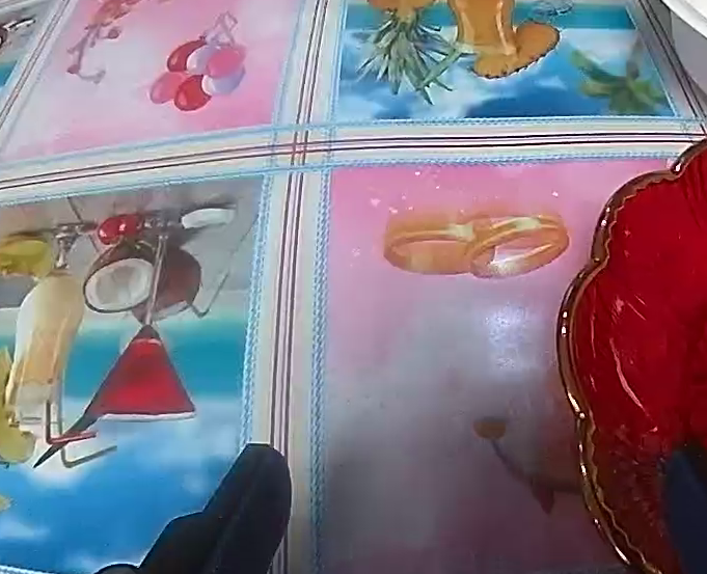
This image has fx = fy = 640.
depth at the spot at pixel (354, 541)	144 millimeters
the spot at pixel (283, 437) vs the spot at pixel (229, 200) farther	the spot at pixel (229, 200)
depth offset the spot at pixel (253, 142) relative to the spot at pixel (702, 432)	73 millimeters
the spot at pixel (229, 200) → the spot at pixel (500, 115) length	95 millimeters
